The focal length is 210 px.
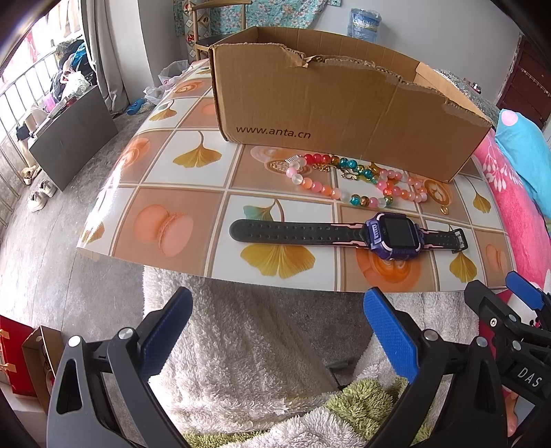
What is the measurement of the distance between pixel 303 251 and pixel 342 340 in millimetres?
507

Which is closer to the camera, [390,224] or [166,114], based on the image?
[390,224]

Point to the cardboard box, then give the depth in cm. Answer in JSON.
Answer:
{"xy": [344, 100], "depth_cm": 13.9}

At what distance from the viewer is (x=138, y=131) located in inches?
9.09

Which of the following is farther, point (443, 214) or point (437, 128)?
point (443, 214)

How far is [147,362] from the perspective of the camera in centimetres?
5.7

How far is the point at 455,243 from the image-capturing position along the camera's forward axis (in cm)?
15.7

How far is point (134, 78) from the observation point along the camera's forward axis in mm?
978

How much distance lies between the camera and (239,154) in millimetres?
204

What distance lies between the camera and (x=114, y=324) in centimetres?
52.1

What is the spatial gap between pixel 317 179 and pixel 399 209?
0.282 feet

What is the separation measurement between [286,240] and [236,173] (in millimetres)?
83

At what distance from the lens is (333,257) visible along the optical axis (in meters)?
0.153

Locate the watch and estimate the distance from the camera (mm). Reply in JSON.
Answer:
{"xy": [393, 234], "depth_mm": 146}

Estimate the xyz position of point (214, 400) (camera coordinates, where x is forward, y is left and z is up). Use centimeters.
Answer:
(13.8, 5.4, -14.9)

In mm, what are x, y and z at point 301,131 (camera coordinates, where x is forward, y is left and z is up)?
(176, -24, 91)

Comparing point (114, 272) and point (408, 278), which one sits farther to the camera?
point (114, 272)

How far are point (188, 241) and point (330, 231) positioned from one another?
0.356ft

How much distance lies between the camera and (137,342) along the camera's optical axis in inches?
2.41
